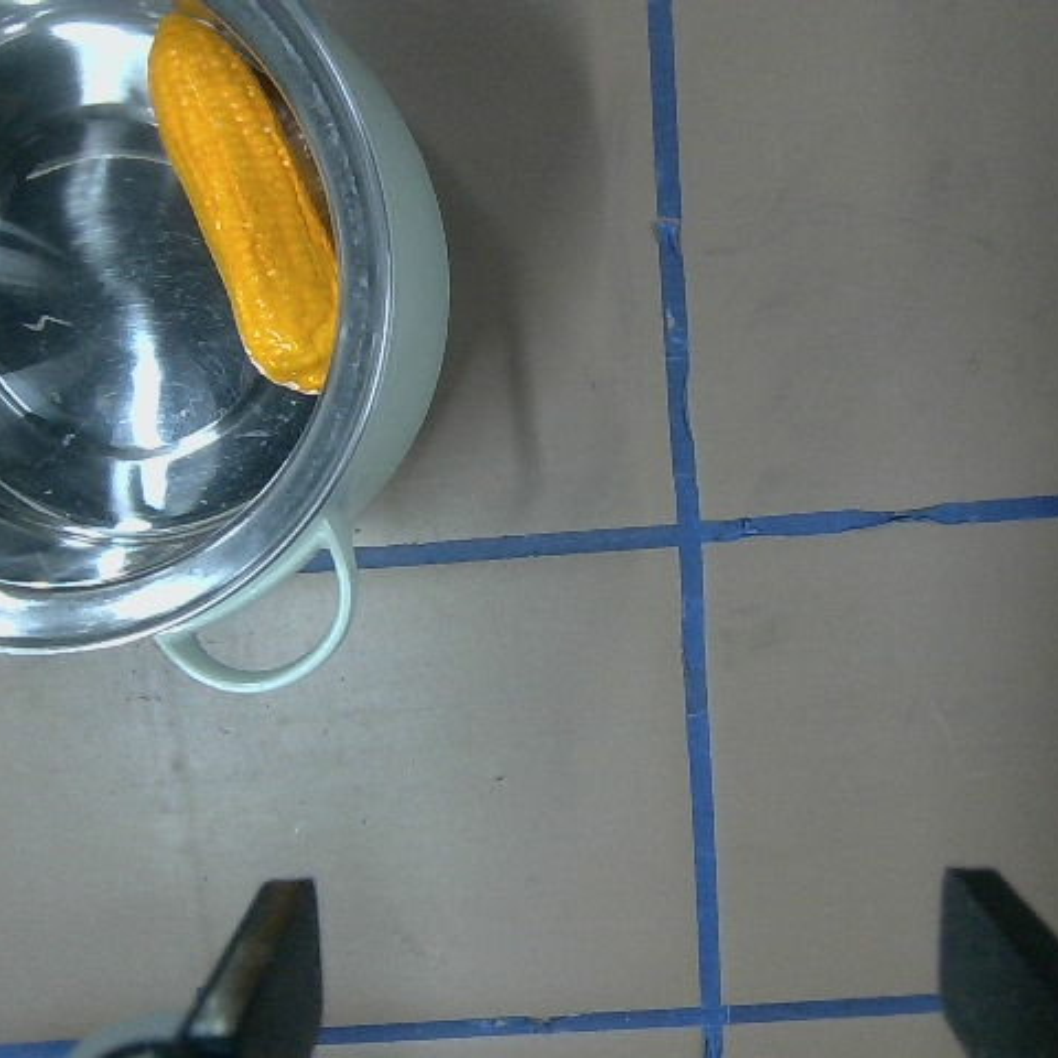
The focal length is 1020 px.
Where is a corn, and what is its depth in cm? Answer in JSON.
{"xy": [236, 164], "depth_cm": 33.9}
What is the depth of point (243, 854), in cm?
48.1
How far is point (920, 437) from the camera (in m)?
0.44
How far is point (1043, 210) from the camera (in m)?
0.42
